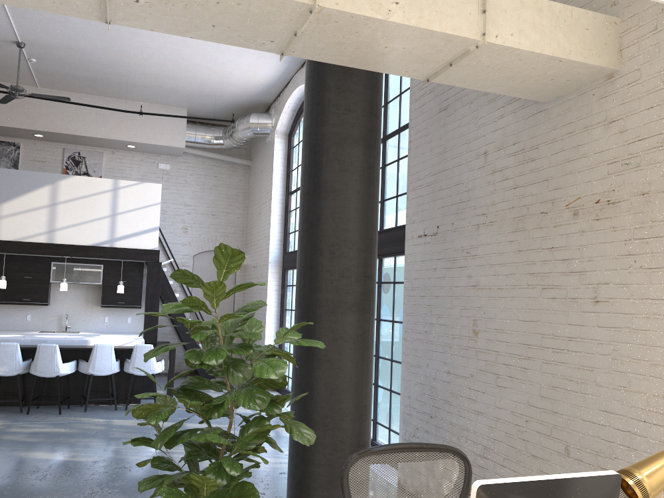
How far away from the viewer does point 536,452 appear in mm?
3644

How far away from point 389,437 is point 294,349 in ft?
9.87

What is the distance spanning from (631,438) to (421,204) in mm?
2784

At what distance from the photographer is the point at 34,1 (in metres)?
2.72

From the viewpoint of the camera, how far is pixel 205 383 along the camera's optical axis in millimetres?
1566

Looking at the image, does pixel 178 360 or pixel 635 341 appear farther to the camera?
pixel 178 360

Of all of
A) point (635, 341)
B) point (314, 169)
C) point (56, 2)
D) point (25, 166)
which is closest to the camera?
point (56, 2)

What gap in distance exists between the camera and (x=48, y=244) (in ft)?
29.9

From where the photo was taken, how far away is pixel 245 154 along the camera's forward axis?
13070 millimetres

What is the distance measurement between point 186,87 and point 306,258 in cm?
800

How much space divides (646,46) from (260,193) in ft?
30.4

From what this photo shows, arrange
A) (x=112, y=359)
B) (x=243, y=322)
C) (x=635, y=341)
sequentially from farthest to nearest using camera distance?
(x=112, y=359) > (x=635, y=341) > (x=243, y=322)

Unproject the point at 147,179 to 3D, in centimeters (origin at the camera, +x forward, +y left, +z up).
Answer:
(1234, 386, 146)

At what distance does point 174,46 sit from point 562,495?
8.79 metres

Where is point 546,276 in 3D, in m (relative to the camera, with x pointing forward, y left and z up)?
(3.67, -1.34, -0.17)

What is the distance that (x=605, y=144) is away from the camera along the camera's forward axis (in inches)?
130

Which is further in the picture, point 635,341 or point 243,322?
point 635,341

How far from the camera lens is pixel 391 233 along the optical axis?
648 cm

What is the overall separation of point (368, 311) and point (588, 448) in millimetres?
1462

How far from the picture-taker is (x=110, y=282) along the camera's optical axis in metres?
11.3

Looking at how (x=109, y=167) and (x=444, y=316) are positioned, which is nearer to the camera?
(x=444, y=316)

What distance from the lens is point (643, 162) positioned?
3.04 m

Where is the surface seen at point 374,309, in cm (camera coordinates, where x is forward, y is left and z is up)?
(379, -27, -39)
